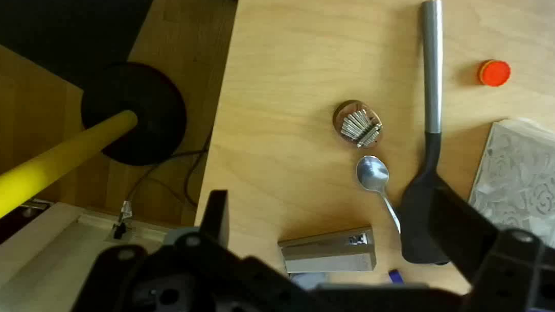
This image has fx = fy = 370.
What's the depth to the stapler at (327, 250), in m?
Roughly 0.549 meters.

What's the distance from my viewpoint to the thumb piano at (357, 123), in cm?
Approximately 48.3 centimeters.

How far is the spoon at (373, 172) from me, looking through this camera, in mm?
Its depth is about 511 millimeters.

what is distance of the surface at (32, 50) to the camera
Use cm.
121.0 centimeters or so.

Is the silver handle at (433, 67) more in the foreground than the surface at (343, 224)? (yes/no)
yes

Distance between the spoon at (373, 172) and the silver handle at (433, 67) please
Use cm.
Straight line: 15.1 centimeters.

